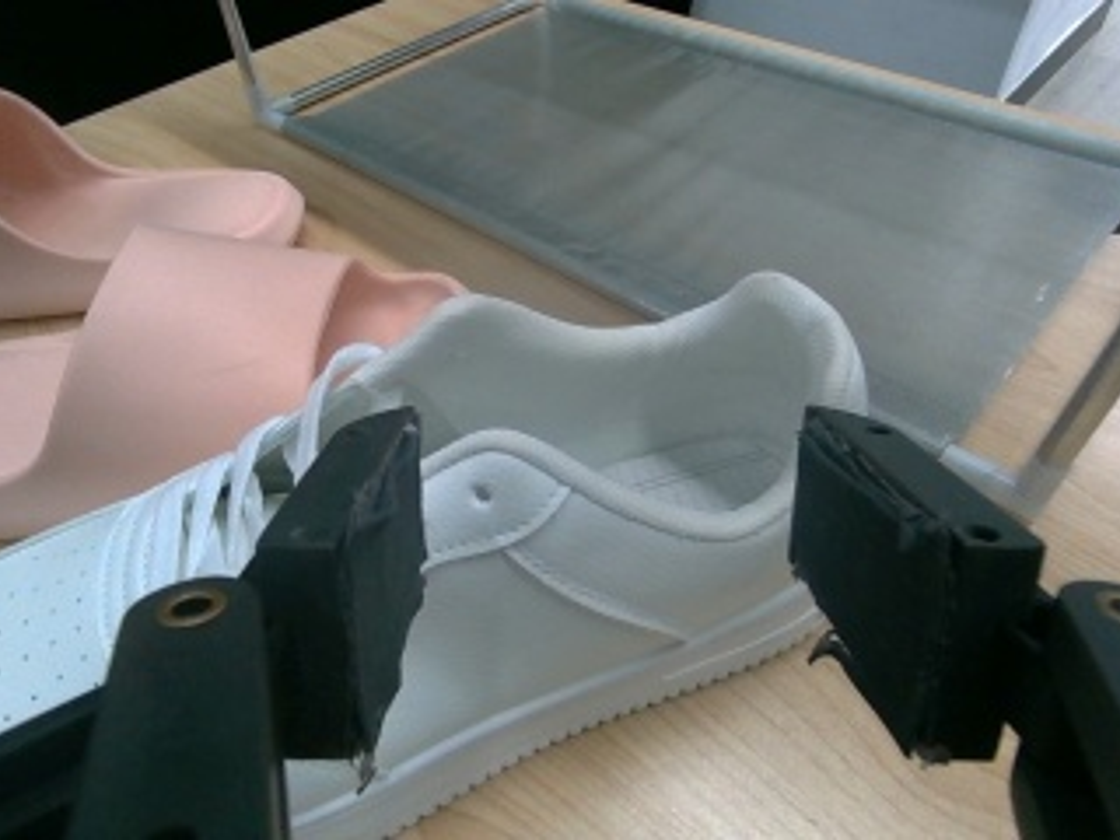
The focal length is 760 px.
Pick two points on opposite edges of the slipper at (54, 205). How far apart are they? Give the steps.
Real span ≈ 9.5 cm
Endpoints: (54, 124), (54, 313)
Span in the image = 313 - 124 = 189 px
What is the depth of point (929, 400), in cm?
29.4
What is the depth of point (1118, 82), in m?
1.75
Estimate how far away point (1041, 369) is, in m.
0.30
